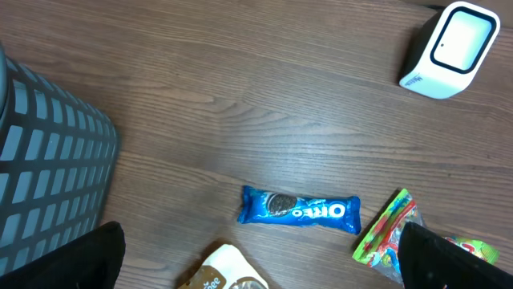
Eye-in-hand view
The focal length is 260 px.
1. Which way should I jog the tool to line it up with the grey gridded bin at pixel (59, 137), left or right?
It's left for the grey gridded bin at pixel (59, 137).
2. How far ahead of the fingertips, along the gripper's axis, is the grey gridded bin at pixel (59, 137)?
Looks like 14.8 centimetres.
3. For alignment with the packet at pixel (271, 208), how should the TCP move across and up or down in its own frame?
The alignment correction needed for the packet at pixel (271, 208) in the tool frame is 2.0 centimetres right and 18.8 centimetres down.
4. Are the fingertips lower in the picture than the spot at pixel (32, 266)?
No.
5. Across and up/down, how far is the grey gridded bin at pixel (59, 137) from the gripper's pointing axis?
The in-plane displacement from the gripper axis to the grey gridded bin at pixel (59, 137) amounts to 18.5 centimetres left and 2.8 centimetres down.
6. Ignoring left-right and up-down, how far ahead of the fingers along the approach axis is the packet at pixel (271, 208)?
Close to 24.3 centimetres.
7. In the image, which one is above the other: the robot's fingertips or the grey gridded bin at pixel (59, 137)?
The grey gridded bin at pixel (59, 137) appears above the robot's fingertips in the image.
